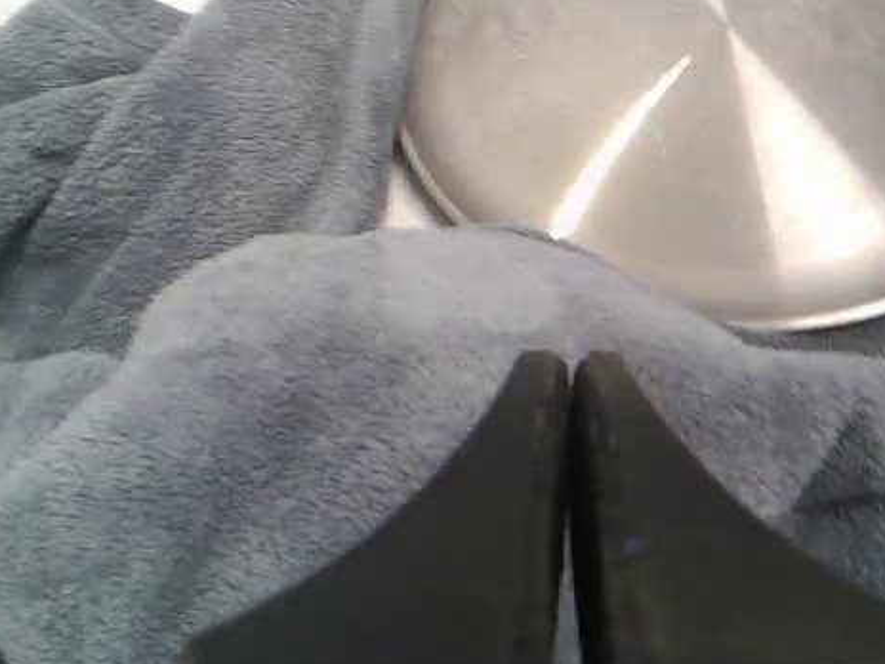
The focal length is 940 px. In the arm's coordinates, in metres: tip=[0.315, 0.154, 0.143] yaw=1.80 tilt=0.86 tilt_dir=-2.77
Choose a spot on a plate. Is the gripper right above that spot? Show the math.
Plate: pixel (769, 54)
Where the gripper would land: (639, 601)
Gap right in the image ~ 0.053 m
Gap up in the image ~ 0.192 m
Image right, in the arm's axes = (cos(yaw), sin(yaw)) = (cos(1.80), sin(1.80)) = (-0.227, 0.974)
Image up, in the arm's axes = (-sin(yaw), cos(yaw)) = (-0.974, -0.227)
Move = gap right * image right + gap up * image up = 0.053 * (-0.227, 0.974) + 0.192 * (-0.974, -0.227) = (-0.199, 0.008) m
Target = tip + move = (0.315, 0.154) + (-0.199, 0.008) = (0.116, 0.162) m
Length of the move = sqrt((-0.199)**2 + 0.008**2) = 0.199 m
Lined up (within 0.02 m)? 0.199 >= 0.02, so no
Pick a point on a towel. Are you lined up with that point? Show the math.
Towel: pixel (237, 168)
Where the gripper would land: (639, 601)
Gap right in the image ~ -0.132 m
Gap up in the image ~ 0.134 m
Image right, in the arm's axes = (cos(yaw), sin(yaw)) = (cos(1.80), sin(1.80)) = (-0.227, 0.974)
Image up, in the arm's axes = (-sin(yaw), cos(yaw)) = (-0.974, -0.227)
Move = gap right * image right + gap up * image up = -0.132 * (-0.227, 0.974) + 0.134 * (-0.974, -0.227) = (-0.101, -0.159) m
Target = tip + move = (0.315, 0.154) + (-0.101, -0.159) = (0.214, -0.005) m
Length of the move = sqrt((-0.101)**2 + (-0.159)**2) = 0.188 m
Lined up (within 0.02 m)? 0.188 >= 0.02, so no
